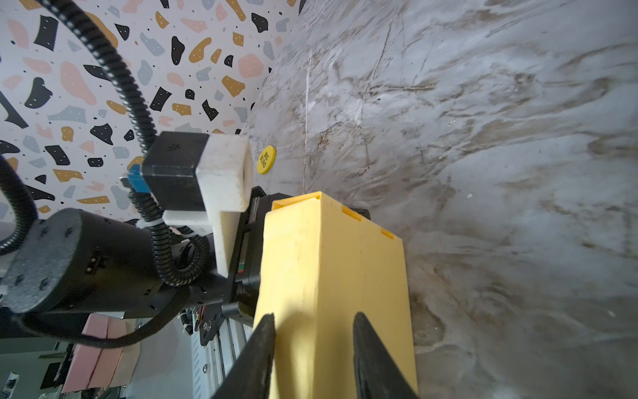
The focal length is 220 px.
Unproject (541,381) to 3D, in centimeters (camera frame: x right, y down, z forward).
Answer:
(10.7, 8.1, 10.5)

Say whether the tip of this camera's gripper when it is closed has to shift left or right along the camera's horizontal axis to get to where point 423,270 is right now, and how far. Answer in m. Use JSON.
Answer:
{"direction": "right", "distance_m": 0.078}

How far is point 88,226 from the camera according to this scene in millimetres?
132

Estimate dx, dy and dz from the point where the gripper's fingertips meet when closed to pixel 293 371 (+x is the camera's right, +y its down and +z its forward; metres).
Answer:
(-0.007, 0.013, -0.008)

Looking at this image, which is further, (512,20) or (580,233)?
(512,20)

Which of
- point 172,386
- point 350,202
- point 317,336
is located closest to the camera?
point 317,336

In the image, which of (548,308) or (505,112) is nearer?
(548,308)

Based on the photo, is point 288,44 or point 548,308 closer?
point 548,308

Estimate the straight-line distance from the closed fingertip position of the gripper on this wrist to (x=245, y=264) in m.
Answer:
0.073

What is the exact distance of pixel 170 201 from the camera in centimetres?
11.3

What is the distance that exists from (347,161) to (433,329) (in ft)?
0.524

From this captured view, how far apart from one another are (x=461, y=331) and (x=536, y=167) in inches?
3.94

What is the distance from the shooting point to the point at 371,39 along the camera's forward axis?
28.3 cm

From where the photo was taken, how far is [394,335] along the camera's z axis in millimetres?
132

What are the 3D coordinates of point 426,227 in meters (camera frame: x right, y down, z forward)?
(0.083, 0.021, 0.165)

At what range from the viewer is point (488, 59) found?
0.556 feet

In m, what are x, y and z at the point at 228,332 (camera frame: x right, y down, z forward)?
(-0.120, 0.178, 0.316)

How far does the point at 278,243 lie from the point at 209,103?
566 mm

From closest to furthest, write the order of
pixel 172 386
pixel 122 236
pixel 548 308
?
pixel 548 308, pixel 122 236, pixel 172 386

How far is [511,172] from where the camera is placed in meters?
0.138

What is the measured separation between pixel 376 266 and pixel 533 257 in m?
0.082

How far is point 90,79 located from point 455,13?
64.3 centimetres

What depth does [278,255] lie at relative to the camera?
11.6cm

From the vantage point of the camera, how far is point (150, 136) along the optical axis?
11.7cm

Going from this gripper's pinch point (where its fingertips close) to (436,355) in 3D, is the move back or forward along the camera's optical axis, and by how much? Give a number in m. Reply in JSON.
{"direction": "forward", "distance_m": 0.043}

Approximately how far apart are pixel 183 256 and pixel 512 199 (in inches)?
9.36

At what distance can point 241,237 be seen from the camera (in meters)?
0.168
